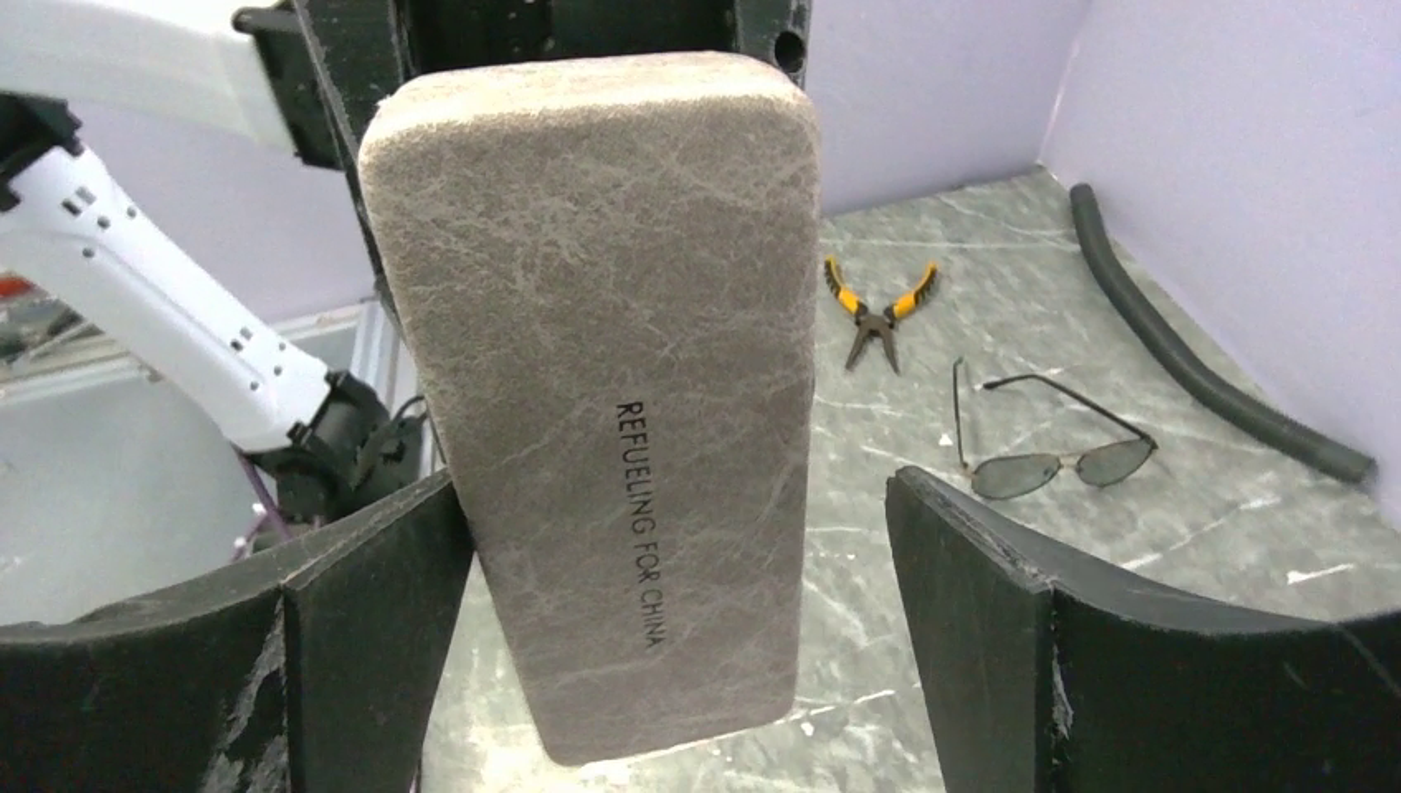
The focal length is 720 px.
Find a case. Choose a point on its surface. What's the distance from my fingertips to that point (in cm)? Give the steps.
Where the fingertips would meet: pixel (685, 483), depth ≈ 14.9 cm
Case: pixel (612, 395), depth ≈ 11.9 cm
Ahead = object depth − fingertip depth = 11.9 − 14.9 = -3.0 cm
Right of the fingertips ≈ -1.1 cm
Down from the fingertips ≈ -1.8 cm
Straight-line distance = √(ahead² + right² + down²) = √((-3.0)² + (-1.1)² + (-1.8)²) = 3.7 cm
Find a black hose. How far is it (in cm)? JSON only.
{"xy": [1198, 364], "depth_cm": 60.3}
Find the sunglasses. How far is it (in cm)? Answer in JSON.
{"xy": [1056, 458], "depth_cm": 57.4}
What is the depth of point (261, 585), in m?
0.083
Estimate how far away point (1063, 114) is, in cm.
79.3
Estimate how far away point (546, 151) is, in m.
0.097
